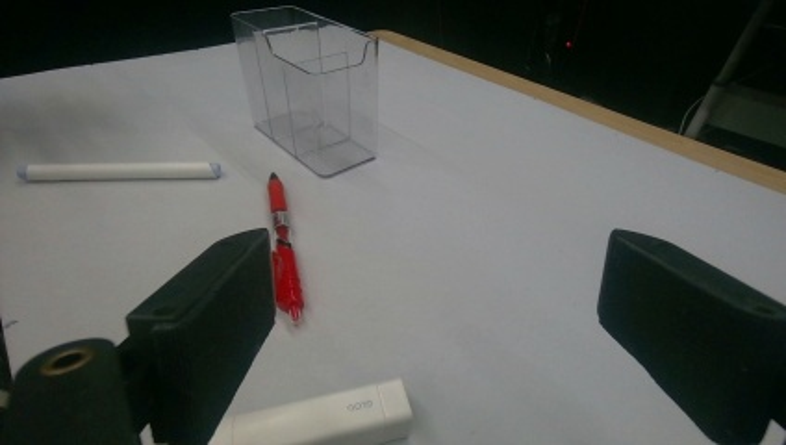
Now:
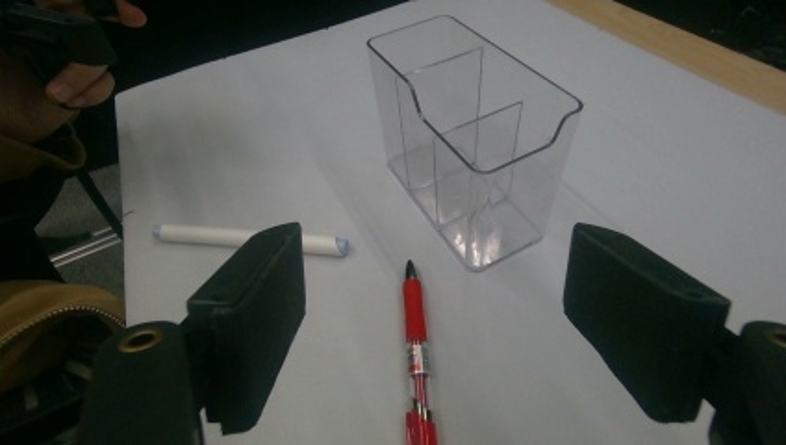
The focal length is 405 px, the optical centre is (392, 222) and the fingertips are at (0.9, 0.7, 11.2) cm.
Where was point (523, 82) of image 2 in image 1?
[345, 37]
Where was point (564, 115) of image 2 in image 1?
[366, 43]
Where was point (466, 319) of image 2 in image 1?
[319, 203]
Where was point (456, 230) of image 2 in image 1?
[310, 156]
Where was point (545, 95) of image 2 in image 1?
[359, 44]
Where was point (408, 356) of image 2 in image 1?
[273, 220]
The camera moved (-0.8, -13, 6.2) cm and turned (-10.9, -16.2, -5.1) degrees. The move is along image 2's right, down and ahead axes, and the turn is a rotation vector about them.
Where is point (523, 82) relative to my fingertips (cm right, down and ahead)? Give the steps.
In image 1: (345, 37)
Lens distortion: small
Without the rotation = (345, 37) rotated by (10.9, 16.2, 5.1) degrees = (485, -69)
Parallax in y = -69 - 82 = -151 px
Pixels from centre = -69 - 222 = -291 px
Depth = (focal length × move down - pixels from centre × move ahead) / parallax = (405 × (-13) - (-291) × 6.2) / (-151) = (-5265 - (-1804.2)) / (-151) = -3460.8 / (-151) = 22.9 cm
Right of the camera = (x - centre x) × depth / focal length = (523 - 392) × 22.9 / 405 = 7.4 cm
Down from the camera = (y - centre y) × depth / focal length = (82 - 222) × 22.9 / 405 = -7.9 cm
Offset = (right, down, depth) - fingertips = (7.4, -7.9, 22.9) - (0.9, 0.7, 11.2) = (6.5, -8.6, 11.7) cm
Between the fingers? no
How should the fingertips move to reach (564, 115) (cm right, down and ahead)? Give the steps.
In image 1: (366, 43)
Lens distortion: small
Without the rotation = (366, 43) rotated by (10.9, 16.2, 5.1) degrees = (508, -63)
Parallax in y = -63 - 115 = -178 px
Pixels from centre = -63 - 222 = -285 px
Depth = (focal length × move down - pixels from centre × move ahead) / parallax = (405 × (-13) - (-285) × 6.2) / (-178) = (-5265 - (-1767)) / (-178) = -3498 / (-178) = 19.7 cm
Right of the camera = (x - centre x) × depth / focal length = (564 - 392) × 19.7 / 405 = 8.4 cm
Down from the camera = (y - centre y) × depth / focal length = (115 - 222) × 19.7 / 405 = -5.2 cm
Offset = (right, down, depth) - fingertips = (8.4, -5.2, 19.7) - (0.9, 0.7, 11.2) = (7.5, -5.9, 8.5) cm
Between the fingers? no
